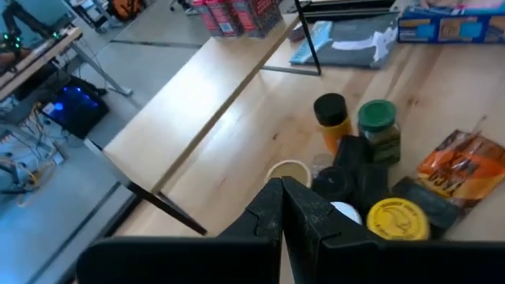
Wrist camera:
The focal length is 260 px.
Given a maximum fingertip travel of 590 millimeters, is the green-lidded jar @ x=379, y=129 within reach of the gripper? Return a boolean.
Answer: true
Moving the orange jar @ x=330, y=109 so it sits at the lid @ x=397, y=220: farther from the camera, or closer to the camera?
Answer: closer
Judging by the picture, is the gripper right of the orange jar @ x=330, y=109 or left of it?
Answer: left
Looking at the image, are the gripper's fingertips to the left or to the right of the lid?
Answer: left
If you start at the orange jar @ x=330, y=109 and move toward the lid in the picture, do you go down or up?
Answer: down
